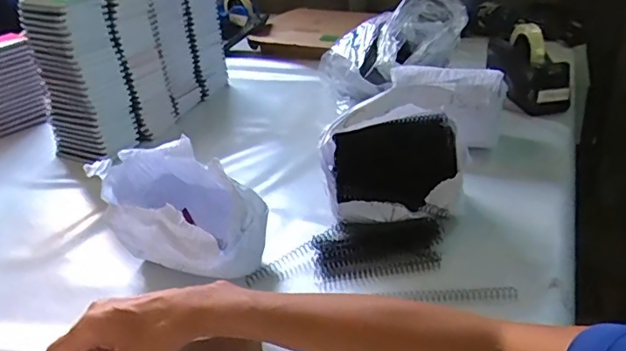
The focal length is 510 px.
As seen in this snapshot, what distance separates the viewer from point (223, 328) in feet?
1.267

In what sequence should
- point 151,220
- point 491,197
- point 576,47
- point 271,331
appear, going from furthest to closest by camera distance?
point 576,47 → point 491,197 → point 151,220 → point 271,331

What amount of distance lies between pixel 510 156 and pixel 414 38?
35.6 cm

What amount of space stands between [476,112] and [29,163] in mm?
848

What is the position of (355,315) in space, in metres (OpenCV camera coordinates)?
(0.031, 0.104, 0.377)

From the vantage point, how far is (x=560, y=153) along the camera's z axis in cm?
85.7

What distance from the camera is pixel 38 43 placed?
914 mm

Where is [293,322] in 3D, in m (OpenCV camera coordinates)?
(-0.015, 0.110, 0.380)

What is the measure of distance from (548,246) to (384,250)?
204mm

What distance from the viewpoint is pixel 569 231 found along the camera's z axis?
653 millimetres

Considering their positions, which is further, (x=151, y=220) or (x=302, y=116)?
(x=302, y=116)

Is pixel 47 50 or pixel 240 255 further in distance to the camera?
pixel 47 50

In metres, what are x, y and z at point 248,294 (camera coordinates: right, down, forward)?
(-0.050, 0.093, 0.398)

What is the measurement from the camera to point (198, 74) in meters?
1.160

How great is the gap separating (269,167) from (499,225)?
38.0 cm

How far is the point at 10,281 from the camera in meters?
0.681

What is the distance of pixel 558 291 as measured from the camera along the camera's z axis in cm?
55.6

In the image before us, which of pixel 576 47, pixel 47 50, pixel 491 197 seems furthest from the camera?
pixel 576 47

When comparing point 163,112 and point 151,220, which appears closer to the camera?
point 151,220

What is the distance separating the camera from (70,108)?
93.9 cm

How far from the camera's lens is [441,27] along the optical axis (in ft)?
3.423

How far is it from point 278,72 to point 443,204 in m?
0.720
